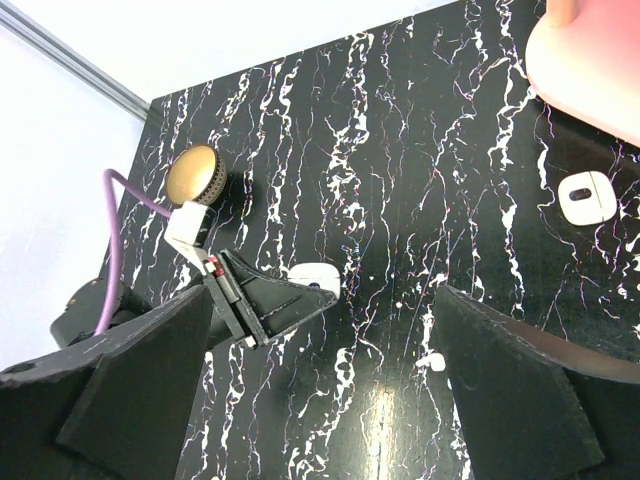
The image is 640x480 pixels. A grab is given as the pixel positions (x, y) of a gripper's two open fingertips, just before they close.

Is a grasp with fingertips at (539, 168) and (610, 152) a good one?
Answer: No

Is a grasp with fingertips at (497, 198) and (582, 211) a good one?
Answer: No

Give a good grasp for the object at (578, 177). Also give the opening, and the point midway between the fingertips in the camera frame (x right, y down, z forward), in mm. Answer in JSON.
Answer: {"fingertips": [[549, 208], [624, 194]], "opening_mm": 65, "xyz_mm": [264, -43, 391]}

